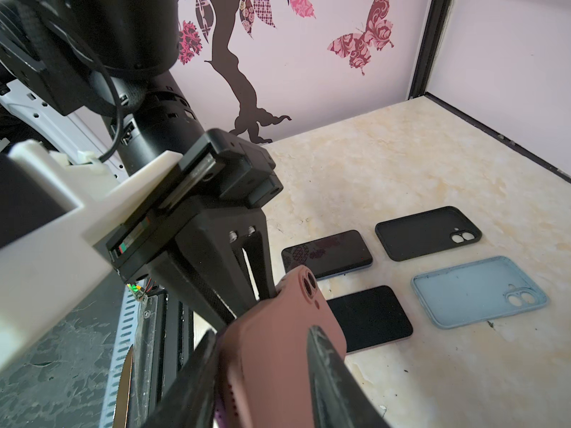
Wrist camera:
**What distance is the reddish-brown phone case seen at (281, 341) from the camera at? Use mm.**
115 mm

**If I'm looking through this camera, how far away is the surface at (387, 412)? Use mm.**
307 mm

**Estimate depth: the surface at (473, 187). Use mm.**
502 mm

